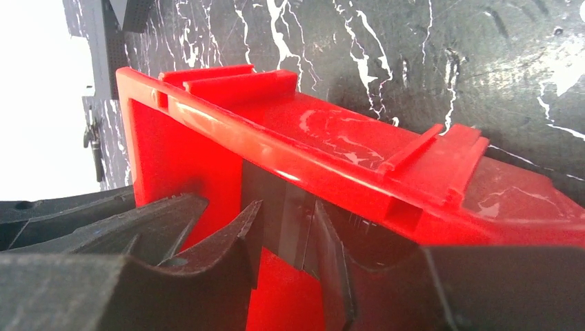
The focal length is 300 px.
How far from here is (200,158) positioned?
0.534ft

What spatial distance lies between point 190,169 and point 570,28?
0.172m

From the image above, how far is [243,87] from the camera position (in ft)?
0.405

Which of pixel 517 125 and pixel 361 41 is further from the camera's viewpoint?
pixel 361 41

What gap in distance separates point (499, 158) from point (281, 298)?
154 millimetres

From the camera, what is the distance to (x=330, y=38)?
180mm

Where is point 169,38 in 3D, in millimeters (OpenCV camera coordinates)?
(-140, -147, 335)

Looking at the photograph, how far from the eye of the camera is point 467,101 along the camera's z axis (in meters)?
0.133

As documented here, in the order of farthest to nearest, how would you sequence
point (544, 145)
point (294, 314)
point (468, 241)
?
1. point (294, 314)
2. point (544, 145)
3. point (468, 241)

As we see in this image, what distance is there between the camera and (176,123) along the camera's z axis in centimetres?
14.1

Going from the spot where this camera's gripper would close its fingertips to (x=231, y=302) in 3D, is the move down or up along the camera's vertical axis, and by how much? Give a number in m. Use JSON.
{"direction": "down", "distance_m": 0.025}

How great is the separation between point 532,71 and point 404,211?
3.59 inches

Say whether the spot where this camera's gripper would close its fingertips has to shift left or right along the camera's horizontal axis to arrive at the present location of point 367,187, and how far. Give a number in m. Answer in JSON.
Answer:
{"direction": "right", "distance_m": 0.020}

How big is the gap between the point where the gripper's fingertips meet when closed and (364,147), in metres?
0.058

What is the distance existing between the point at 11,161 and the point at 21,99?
146 millimetres

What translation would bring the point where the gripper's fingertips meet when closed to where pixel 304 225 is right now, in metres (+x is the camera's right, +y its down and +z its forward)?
(0.010, 0.020, 0.054)

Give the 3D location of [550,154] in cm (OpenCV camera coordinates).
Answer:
(10.0, -0.5, 11.5)

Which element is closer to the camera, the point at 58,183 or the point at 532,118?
the point at 532,118

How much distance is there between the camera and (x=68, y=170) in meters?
0.724

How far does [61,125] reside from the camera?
72.4cm

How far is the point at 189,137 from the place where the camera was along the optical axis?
15.0 centimetres

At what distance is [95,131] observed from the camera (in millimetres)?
647

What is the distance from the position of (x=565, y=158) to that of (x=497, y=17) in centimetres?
6.2

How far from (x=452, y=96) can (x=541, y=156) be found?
4.2 centimetres

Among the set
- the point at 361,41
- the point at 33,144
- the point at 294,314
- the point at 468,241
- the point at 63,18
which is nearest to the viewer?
the point at 468,241

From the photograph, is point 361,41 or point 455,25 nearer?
point 455,25

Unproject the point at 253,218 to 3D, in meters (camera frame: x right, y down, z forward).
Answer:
(-0.016, 0.020, 0.119)
